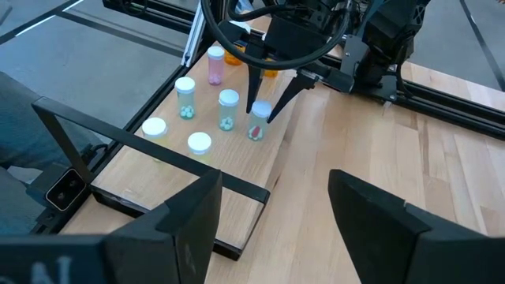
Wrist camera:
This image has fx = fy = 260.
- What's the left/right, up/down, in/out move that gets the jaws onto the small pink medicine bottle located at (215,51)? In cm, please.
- 6.9 cm to the left, 4.6 cm up and 32.5 cm forward
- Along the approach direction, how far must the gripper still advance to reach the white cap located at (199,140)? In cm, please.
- 17.7 cm
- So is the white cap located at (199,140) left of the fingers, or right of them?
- left
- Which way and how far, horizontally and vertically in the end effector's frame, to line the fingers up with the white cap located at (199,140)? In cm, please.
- 7.1 cm to the left and 4.6 cm down
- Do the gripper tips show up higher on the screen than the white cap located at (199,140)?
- no
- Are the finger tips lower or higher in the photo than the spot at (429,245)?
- higher
